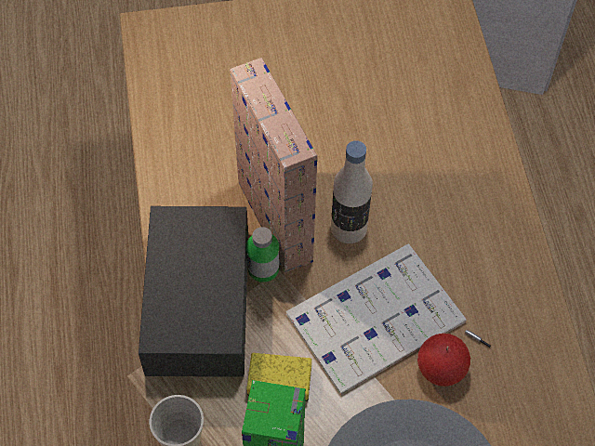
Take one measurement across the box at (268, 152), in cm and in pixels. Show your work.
Actual size ~ 29.4 cm
Edge pixels: (230, 75), (313, 241)
Size in the image = sqrt((313 - 230)**2 + (241 - 75)**2) = 186 px
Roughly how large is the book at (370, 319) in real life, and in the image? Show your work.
Actual size ~ 23.1 cm
Edge pixels: (313, 353), (436, 281)
Size in the image = sqrt((436 - 313)**2 + (353 - 281)**2) = 143 px
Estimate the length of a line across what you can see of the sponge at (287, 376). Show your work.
Actual size ~ 9.2 cm
Edge pixels: (248, 373), (309, 379)
Size in the image = sqrt((309 - 248)**2 + (379 - 373)**2) = 61 px
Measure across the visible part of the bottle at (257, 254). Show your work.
Actual size ~ 4.9 cm
Edge pixels: (246, 254), (278, 254)
Size in the image = 278 - 246 = 32 px
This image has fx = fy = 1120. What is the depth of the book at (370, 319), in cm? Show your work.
Depth = focal length * actual size / size in the image = 1120 * 23.1 / 143 = 180.9 cm
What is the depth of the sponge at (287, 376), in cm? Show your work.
Depth = focal length * actual size / size in the image = 1120 * 9.2 / 61 = 168.9 cm
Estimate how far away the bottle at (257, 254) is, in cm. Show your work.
Depth = focal length * actual size / size in the image = 1120 * 4.9 / 32 = 171.5 cm
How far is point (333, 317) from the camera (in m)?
1.75
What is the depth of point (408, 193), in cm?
187.5
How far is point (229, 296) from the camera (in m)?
1.68
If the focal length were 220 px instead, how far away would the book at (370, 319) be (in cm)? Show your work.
Depth = focal length * actual size / size in the image = 220 * 23.1 / 143 = 35.5 cm
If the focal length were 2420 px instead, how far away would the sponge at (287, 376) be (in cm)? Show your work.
Depth = focal length * actual size / size in the image = 2420 * 9.2 / 61 = 365.0 cm
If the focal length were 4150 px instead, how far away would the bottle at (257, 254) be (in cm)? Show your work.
Depth = focal length * actual size / size in the image = 4150 * 4.9 / 32 = 635.5 cm
